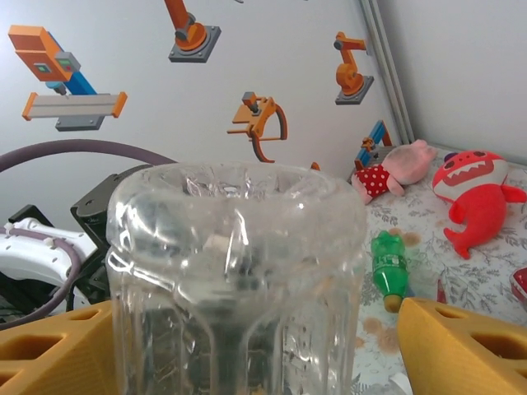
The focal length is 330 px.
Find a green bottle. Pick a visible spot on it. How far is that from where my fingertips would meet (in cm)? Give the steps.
Where the fingertips would meet: at (266, 314), depth ~ 9.4 cm
Green bottle: at (389, 267), depth ~ 55.7 cm
Ahead = object depth - fingertip depth = 55.7 - 9.4 = 46.3 cm
Right of the fingertips ~ 21.6 cm
Down from the fingertips ~ 8.9 cm
Straight-line distance = sqrt(ahead**2 + right**2 + down**2) = sqrt(46.3**2 + 21.6**2 + 8.9**2) = 51.9 cm
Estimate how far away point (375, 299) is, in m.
0.591
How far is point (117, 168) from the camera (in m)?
0.693
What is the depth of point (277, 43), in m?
0.731
